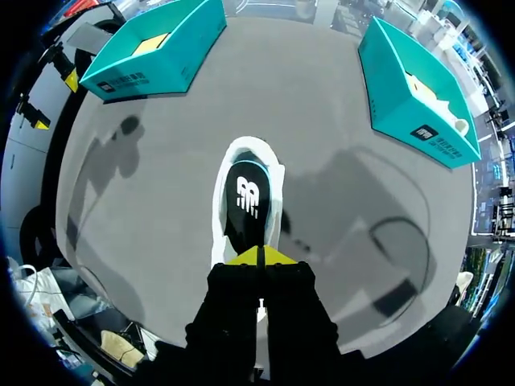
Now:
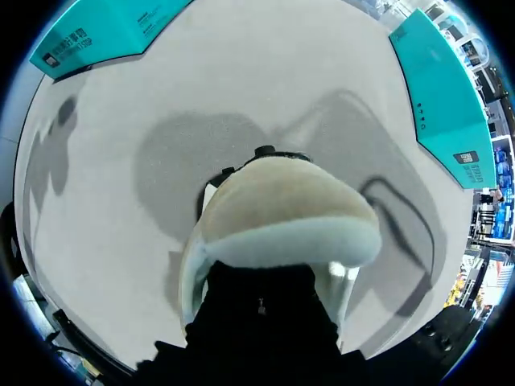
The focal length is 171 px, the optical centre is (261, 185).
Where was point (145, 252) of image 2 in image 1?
[194, 200]
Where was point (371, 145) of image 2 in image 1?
[324, 136]
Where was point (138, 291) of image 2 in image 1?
[184, 227]
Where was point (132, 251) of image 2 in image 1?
[186, 200]
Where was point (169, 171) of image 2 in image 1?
[211, 156]
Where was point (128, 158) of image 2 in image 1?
[187, 151]
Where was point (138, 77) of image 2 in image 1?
[187, 108]
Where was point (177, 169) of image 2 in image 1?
[215, 155]
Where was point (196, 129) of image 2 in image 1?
[224, 136]
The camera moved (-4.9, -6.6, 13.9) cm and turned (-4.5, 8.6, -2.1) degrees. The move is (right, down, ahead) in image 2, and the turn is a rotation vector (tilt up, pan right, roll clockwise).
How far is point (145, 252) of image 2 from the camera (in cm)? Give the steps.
In image 1: (194, 200)
Lens distortion: too large to triangulate
Depth by eye ≈ 12.7 cm
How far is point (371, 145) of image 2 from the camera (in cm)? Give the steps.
In image 1: (324, 136)
Lens distortion: too large to triangulate
Depth by eye ≈ 16.0 cm
